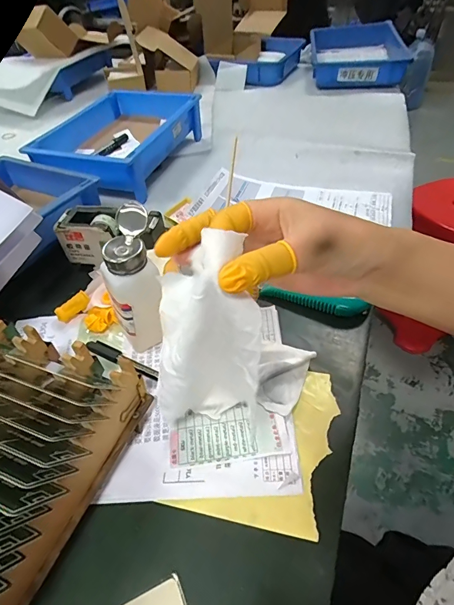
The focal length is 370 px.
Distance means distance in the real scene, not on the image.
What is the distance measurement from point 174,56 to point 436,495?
4.316 feet

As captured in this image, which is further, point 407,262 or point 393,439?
point 393,439

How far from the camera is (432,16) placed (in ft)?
6.867

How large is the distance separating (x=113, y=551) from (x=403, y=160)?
71.2 centimetres

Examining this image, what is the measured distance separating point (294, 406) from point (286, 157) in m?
0.521

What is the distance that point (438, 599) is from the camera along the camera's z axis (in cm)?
35.3

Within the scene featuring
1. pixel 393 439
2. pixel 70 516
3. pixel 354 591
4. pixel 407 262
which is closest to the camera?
pixel 407 262

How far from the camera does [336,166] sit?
69.4 centimetres

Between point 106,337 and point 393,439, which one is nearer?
point 106,337

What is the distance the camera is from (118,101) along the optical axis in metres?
0.792

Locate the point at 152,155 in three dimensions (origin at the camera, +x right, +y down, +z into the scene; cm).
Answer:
(-12.7, -25.0, 62.8)

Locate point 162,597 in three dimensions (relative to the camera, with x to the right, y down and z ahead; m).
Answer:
(-0.047, 0.212, 0.266)

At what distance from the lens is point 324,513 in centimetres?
29.9

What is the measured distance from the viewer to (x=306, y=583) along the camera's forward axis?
270 millimetres

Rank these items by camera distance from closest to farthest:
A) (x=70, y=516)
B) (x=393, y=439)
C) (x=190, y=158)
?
(x=70, y=516) < (x=190, y=158) < (x=393, y=439)

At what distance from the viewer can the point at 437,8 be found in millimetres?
2058

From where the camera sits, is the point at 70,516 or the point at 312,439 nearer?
the point at 70,516

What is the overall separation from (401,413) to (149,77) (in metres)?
1.192

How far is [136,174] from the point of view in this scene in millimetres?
588

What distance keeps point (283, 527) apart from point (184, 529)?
0.079m

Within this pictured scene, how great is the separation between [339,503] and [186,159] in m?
0.649

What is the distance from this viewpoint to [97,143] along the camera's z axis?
80.2cm

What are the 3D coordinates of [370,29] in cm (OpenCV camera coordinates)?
(39.1, -74.6, 101.2)
